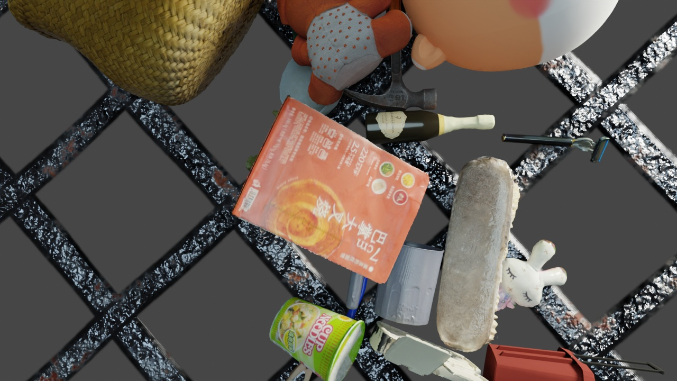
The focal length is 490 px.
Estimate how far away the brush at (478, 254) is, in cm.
67.9
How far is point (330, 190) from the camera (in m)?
0.58
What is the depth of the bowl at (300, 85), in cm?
70.5
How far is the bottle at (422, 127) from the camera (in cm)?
70.3
